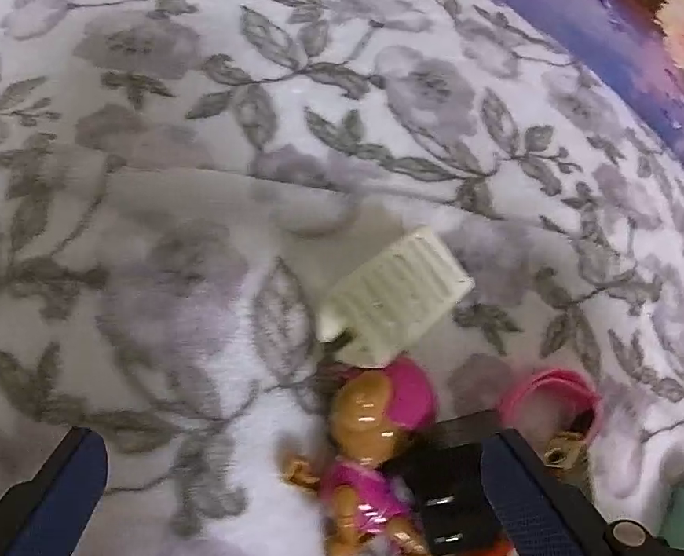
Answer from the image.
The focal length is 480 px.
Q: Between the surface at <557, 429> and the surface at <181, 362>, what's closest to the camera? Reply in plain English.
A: The surface at <181, 362> sits closer.
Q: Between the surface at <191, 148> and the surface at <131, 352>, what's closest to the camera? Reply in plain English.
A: The surface at <131, 352> sits closer.
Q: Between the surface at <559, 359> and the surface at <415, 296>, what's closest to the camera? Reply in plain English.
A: The surface at <415, 296> sits closer.
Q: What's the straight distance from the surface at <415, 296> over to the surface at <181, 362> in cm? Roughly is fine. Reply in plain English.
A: ~9 cm
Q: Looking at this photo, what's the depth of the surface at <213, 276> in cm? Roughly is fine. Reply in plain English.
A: Approximately 19 cm.
